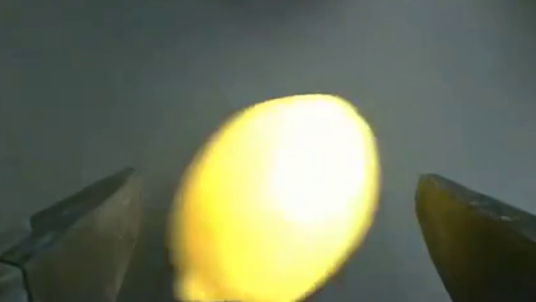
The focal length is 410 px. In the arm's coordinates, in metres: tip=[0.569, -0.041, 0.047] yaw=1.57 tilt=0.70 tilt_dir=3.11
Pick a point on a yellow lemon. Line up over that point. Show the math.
Yellow lemon: at (275, 202)
Going straight down, the gripper lands at: (287, 186)
Offset right in the picture ≈ -0.003 m
Offset up in the picture ≈ -0.005 m
Picture right, in the arm's axes = (cos(yaw), sin(yaw)) = (cos(1.57), sin(1.57)) = (0.001, 1.000)
Picture up, in the arm's axes = (-sin(yaw), cos(yaw)) = (-1.000, 0.001)
Move = offset right * picture right + offset up * picture up = -0.003 * (0.001, 1.000) + (-0.005) * (-1.000, 0.001) = (0.005, -0.003) m
New position = tip + move = (0.569, -0.041) + (0.005, -0.003) = (0.574, -0.044) m
Length of the move = sqrt(0.005^2 + (-0.003)^2) = 0.006 m
Lined up before moving (within 0.02 m)? 0.006 < 0.02, so yes
